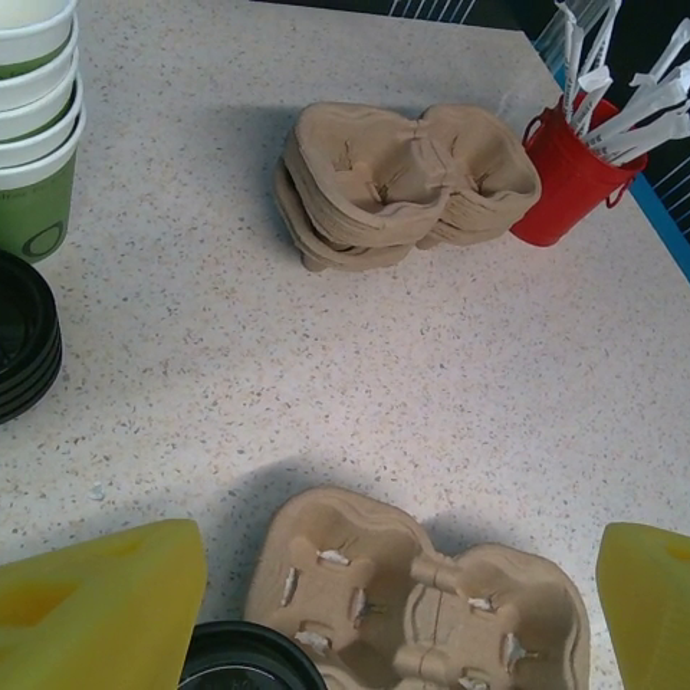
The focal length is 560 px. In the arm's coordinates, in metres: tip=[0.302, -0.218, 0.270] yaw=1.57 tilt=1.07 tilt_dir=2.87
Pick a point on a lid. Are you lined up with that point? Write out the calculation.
Lid: at (230, 653)
Spot straight below the gripper: (225, 616)
Error right in the image ≈ 0.002 m
Error up in the image ≈ -0.012 m
Image right, in the arm's axes = (cos(yaw), sin(yaw)) = (cos(1.57), sin(1.57)) = (0.001, 1.000)
Image up, in the arm's axes = (-sin(yaw), cos(yaw)) = (-1.000, 0.001)
Move = error right * image right + error up * image up = 0.002 * (0.001, 1.000) + (-0.012) * (-1.000, 0.001) = (0.012, 0.002) m
Goal = tip + move = (0.302, -0.218) + (0.012, 0.002) = (0.314, -0.216) m
Distance to move = sqrt(0.012^2 + 0.002^2) = 0.012 m
Lined up (within 0.02 m)? 0.012 < 0.02, so yes
